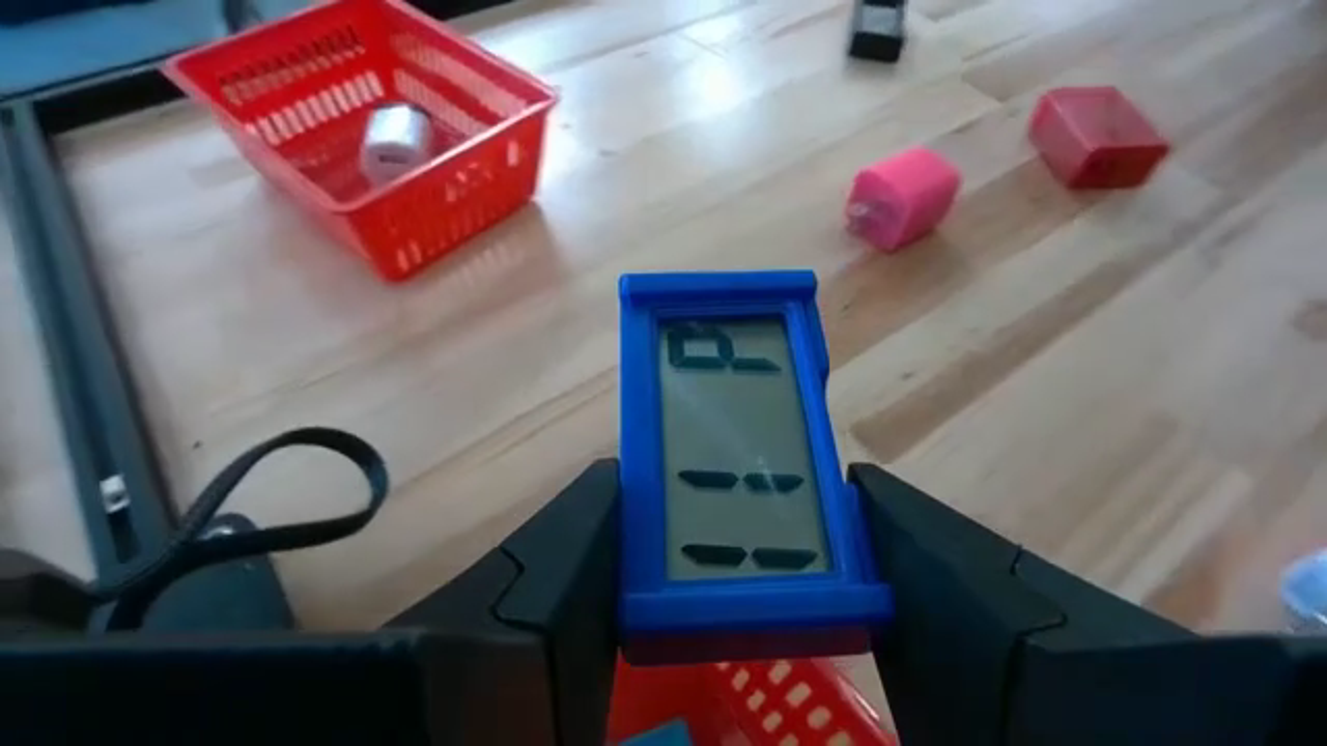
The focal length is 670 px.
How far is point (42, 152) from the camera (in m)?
0.333
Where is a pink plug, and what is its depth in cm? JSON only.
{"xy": [905, 189], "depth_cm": 30.2}
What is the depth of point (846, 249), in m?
0.325
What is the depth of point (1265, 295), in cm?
31.5
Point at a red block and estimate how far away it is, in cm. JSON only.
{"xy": [1104, 148], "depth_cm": 33.9}
